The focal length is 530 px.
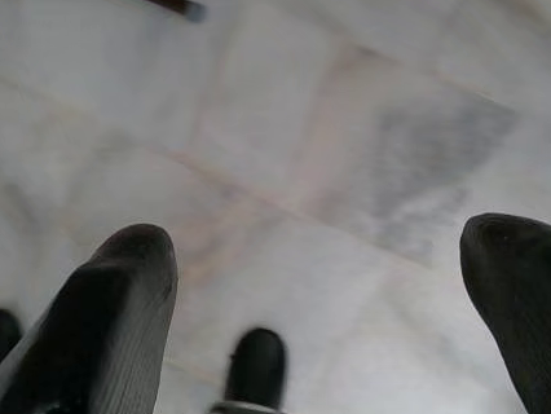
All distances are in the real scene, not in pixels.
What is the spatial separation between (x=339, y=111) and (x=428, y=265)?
232 mm

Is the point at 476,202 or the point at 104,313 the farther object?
the point at 476,202

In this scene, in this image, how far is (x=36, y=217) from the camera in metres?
0.68

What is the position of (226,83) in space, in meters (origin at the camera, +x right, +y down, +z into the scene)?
(-0.067, -0.170, 0.716)

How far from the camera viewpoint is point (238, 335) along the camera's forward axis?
0.65 meters

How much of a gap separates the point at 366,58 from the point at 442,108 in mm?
124

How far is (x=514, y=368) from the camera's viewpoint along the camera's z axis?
0.09 metres

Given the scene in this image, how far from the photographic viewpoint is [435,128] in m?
0.69

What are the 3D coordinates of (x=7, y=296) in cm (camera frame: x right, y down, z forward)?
(-34.4, 11.6, 66.1)

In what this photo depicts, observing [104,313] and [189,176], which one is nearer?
[104,313]

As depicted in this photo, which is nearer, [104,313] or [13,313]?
[104,313]

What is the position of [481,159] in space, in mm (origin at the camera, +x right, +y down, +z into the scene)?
(271, -62, 688)

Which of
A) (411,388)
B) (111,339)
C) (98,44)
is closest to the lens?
(111,339)

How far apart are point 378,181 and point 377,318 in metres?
0.17

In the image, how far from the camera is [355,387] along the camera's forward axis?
636mm

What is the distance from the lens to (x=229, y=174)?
68.5cm

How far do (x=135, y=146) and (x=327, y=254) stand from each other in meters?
0.29

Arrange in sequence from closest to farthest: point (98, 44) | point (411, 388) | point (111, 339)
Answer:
point (111, 339), point (411, 388), point (98, 44)

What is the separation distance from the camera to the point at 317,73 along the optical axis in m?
0.72

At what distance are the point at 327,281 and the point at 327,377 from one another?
0.379ft

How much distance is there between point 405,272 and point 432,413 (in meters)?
0.17

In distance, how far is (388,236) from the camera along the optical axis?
2.184 ft

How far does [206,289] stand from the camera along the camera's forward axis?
0.66m
